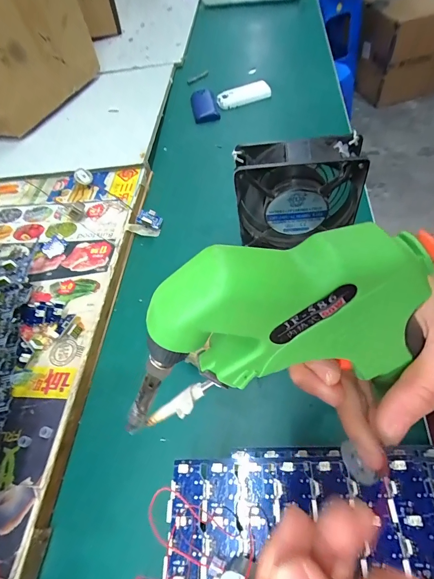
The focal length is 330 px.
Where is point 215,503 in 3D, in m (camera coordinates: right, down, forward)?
(-0.001, 0.144, 0.219)

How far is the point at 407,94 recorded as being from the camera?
6.732 feet

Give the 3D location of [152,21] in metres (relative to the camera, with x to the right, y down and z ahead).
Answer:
(-0.163, -0.680, 0.828)

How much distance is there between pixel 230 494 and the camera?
0.22 meters

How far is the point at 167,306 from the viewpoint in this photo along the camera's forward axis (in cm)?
12.0

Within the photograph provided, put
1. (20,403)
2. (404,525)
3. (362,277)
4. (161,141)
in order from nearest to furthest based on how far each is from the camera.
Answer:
(362,277), (404,525), (20,403), (161,141)

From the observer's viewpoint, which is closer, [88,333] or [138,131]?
[88,333]

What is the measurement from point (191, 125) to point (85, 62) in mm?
267

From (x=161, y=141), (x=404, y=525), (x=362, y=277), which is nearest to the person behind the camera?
(x=362, y=277)

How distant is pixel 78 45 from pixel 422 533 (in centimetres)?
81.7

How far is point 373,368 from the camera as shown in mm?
168

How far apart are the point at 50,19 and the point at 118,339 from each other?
569mm

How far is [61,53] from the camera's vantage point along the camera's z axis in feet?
1.92

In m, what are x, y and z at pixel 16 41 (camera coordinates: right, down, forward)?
(-0.313, -0.388, 0.510)

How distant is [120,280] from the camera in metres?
0.39

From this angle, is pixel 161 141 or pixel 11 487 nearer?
pixel 11 487

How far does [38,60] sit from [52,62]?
0.114 ft

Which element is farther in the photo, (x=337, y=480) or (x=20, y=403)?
(x=20, y=403)

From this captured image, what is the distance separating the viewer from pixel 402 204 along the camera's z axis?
1.41 meters

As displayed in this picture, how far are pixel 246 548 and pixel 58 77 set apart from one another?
74.0 cm

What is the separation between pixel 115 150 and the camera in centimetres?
65.3

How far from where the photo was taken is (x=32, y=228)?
0.43 metres

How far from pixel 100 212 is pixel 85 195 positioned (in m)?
0.05
